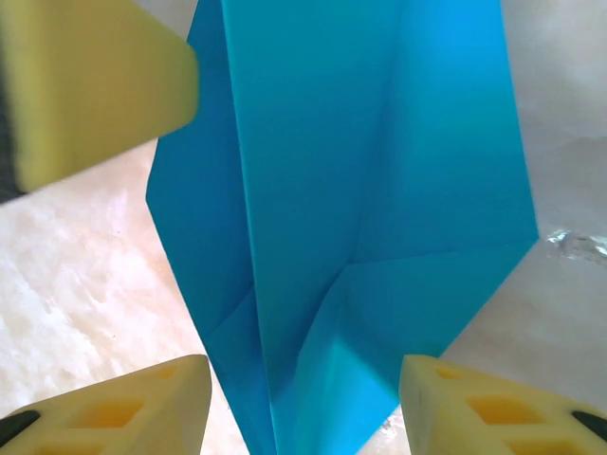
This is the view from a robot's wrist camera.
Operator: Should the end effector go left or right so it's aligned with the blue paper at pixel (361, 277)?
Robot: Right
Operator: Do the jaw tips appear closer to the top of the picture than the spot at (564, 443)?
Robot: Yes
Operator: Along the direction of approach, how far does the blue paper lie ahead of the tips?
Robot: 2.9 centimetres
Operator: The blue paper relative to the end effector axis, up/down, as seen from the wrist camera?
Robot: Up 1.0 centimetres
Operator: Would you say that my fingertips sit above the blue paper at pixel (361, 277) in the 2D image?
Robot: No
